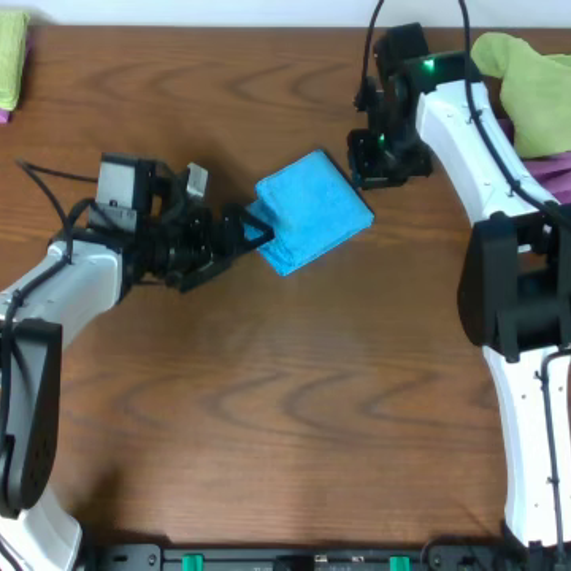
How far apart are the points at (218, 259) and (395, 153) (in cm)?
24.6
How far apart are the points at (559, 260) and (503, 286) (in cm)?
7.4
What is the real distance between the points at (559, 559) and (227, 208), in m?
0.485
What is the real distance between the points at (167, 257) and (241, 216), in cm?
10.0
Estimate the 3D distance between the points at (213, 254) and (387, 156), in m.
0.245
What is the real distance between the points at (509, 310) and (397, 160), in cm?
29.8
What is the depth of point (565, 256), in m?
0.601
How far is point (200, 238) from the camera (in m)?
0.802
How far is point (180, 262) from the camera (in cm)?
79.9
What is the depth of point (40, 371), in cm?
47.1
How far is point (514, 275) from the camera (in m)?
0.601
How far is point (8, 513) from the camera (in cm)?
49.1
